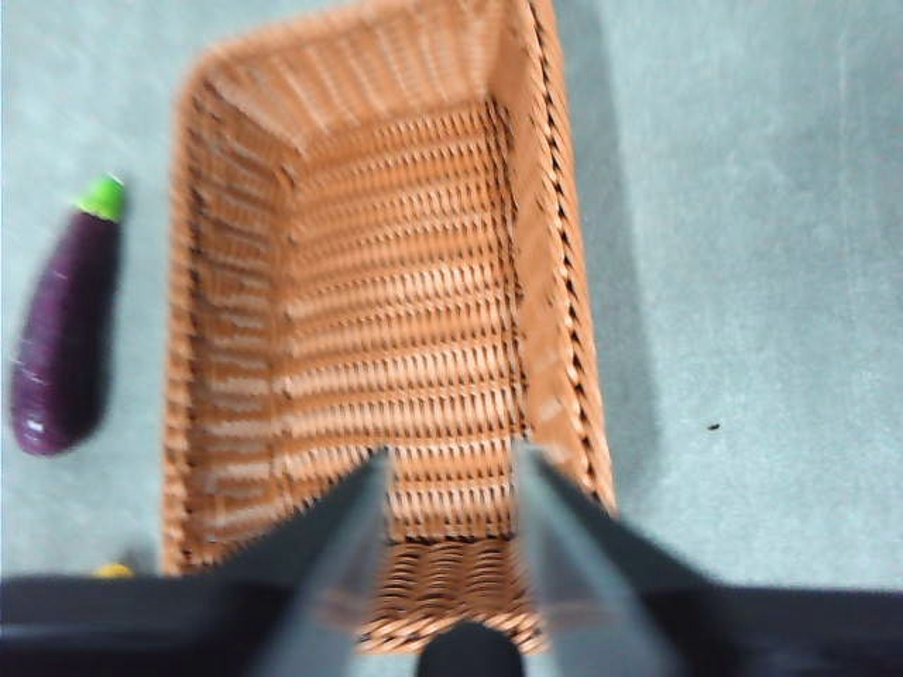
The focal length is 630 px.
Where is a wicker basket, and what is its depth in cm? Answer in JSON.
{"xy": [381, 281], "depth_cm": 33.5}
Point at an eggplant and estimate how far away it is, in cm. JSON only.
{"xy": [58, 394], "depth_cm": 34.4}
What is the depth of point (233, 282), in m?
0.315
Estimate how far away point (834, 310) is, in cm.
28.6
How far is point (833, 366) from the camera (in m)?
0.282
